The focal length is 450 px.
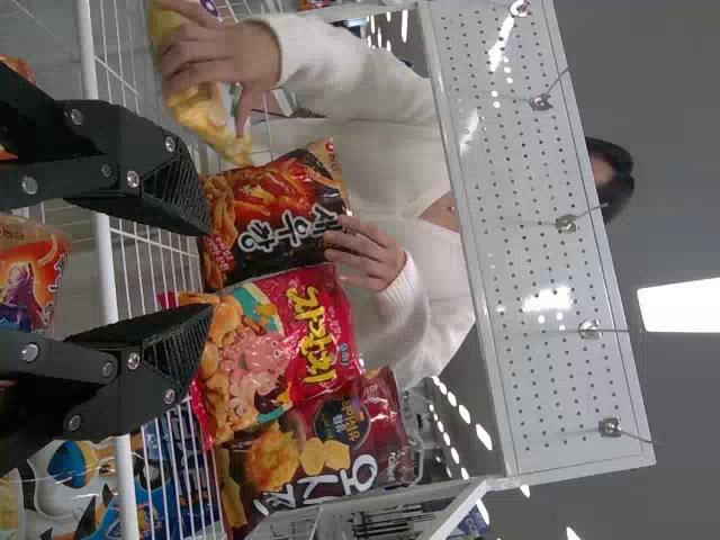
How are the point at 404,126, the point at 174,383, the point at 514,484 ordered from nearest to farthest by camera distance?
the point at 174,383 → the point at 514,484 → the point at 404,126

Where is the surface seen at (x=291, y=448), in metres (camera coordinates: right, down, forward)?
(-0.083, 0.208, 0.505)

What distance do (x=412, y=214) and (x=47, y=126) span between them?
645 mm

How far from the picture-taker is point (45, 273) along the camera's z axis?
0.534 meters

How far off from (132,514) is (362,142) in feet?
1.908

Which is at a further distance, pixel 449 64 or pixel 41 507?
pixel 449 64

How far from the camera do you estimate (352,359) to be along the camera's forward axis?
0.585 m

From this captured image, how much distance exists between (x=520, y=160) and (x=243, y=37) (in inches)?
15.10

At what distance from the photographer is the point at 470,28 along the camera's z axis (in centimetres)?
63.1

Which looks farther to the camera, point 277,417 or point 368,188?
point 368,188

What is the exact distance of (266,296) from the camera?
0.533m

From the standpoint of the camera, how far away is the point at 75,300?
23.59 inches

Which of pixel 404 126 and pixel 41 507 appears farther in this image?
pixel 404 126

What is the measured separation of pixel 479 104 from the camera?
0.619 m

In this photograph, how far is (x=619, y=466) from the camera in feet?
1.858

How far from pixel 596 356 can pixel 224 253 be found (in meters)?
0.500

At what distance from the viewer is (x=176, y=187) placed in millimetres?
147

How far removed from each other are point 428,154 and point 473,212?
0.556 feet

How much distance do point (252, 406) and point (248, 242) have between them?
0.199 m

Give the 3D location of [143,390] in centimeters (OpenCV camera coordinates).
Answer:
(-6.3, 3.5, 12.5)

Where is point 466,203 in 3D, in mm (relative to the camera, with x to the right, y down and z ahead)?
(138, -88, 605)

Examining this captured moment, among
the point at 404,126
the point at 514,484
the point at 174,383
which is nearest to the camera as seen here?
the point at 174,383

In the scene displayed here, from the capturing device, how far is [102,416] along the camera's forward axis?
0.367 feet
